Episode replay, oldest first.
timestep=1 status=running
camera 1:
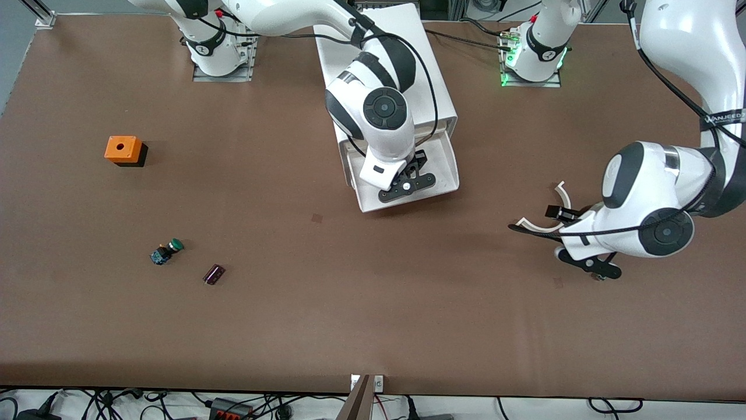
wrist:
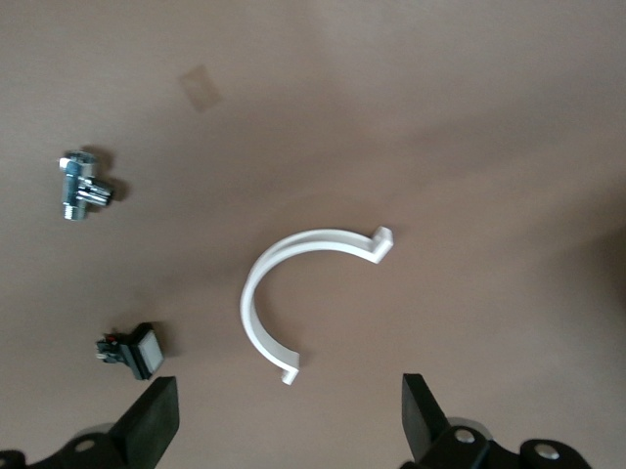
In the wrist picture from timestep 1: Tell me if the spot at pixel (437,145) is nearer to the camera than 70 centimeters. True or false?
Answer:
True
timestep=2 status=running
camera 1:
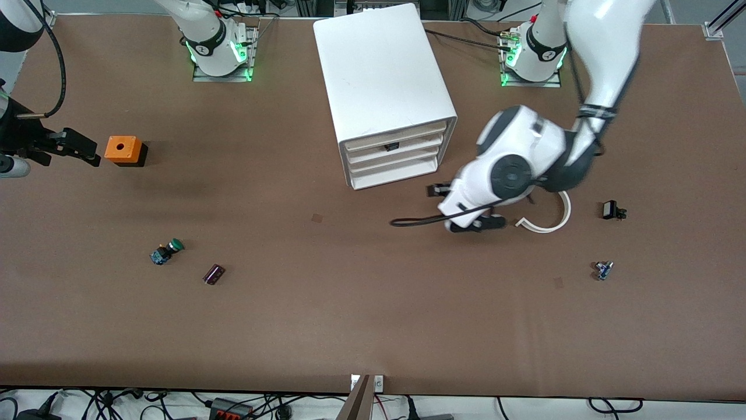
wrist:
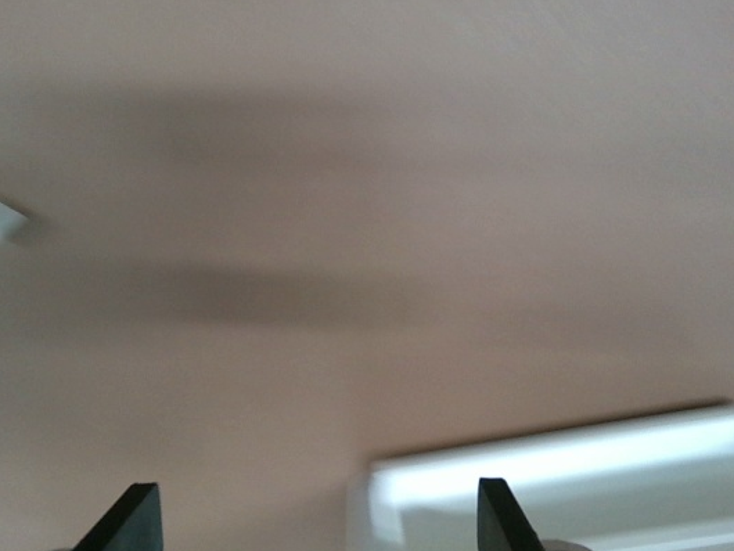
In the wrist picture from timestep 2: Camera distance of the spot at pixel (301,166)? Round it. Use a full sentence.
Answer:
The spot at pixel (301,166) sits 29 centimeters from the camera.
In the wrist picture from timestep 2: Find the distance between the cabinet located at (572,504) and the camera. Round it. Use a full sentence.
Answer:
The cabinet located at (572,504) appears at a camera distance of 36 centimeters.
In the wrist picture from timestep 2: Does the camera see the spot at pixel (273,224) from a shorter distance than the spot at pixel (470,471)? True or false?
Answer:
True
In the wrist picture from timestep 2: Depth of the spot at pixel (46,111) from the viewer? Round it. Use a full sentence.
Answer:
Along the camera's viewing axis, the spot at pixel (46,111) is 28 centimeters out.
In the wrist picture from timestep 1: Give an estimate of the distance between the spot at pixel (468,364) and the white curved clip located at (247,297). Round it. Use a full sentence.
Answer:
The segment joining the spot at pixel (468,364) and the white curved clip located at (247,297) has a length of 26 centimeters.
